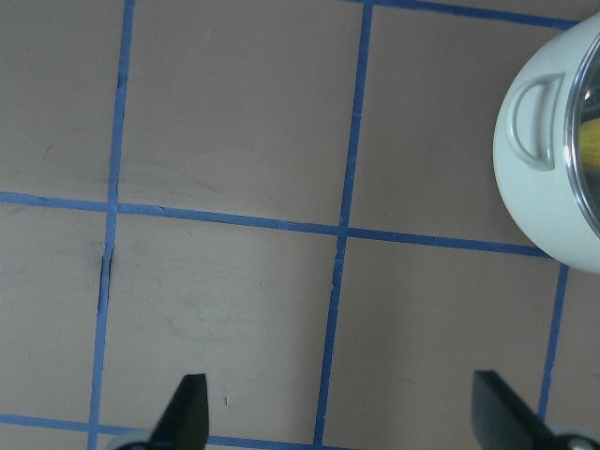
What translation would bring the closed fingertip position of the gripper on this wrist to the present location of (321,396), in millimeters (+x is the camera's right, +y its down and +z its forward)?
(6, 126, 304)

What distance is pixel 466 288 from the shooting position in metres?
0.460

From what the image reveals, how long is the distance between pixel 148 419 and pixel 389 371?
26.3 centimetres

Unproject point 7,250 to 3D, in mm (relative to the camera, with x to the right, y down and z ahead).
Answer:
(-307, 28, 447)

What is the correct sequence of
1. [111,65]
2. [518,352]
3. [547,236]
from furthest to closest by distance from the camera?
1. [518,352]
2. [111,65]
3. [547,236]

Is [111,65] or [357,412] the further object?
[357,412]

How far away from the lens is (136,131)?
0.441 m

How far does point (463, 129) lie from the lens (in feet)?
1.472

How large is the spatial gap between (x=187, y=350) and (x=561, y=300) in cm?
40.2

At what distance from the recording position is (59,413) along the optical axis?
46.0 cm

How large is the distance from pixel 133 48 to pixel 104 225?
7.17 inches

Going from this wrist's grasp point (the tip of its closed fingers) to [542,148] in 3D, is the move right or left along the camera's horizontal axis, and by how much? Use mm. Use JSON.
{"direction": "right", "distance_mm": 173}

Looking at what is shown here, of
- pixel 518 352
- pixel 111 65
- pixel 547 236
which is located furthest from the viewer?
pixel 518 352

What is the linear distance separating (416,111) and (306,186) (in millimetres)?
137

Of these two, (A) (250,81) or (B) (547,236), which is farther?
(A) (250,81)

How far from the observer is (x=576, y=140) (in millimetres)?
313

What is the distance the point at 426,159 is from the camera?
0.450 meters

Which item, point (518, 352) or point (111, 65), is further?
point (518, 352)

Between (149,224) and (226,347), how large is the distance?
152 mm

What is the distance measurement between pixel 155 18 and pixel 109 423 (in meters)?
0.425

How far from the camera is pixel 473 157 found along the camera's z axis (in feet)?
1.479

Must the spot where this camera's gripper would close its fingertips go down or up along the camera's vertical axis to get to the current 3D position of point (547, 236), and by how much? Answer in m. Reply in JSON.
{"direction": "up", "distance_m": 0.047}

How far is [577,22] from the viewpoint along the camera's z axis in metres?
0.444

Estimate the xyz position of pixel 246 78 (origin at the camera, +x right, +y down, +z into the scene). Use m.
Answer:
(-0.059, -0.148, 0.440)

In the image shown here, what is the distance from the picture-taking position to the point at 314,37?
439 millimetres

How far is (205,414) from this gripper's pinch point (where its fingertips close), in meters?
0.048

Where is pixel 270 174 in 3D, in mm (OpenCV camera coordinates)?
(-35, -51, 447)
